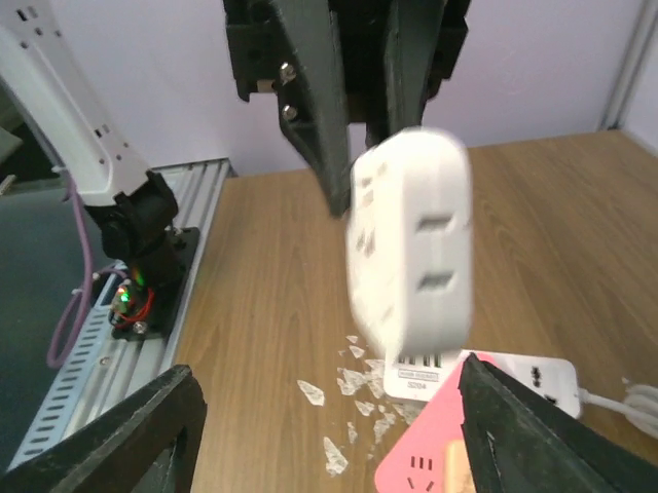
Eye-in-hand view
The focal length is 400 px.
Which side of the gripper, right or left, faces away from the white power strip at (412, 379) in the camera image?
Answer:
Left.
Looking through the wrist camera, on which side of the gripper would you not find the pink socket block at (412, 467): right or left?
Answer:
Left.
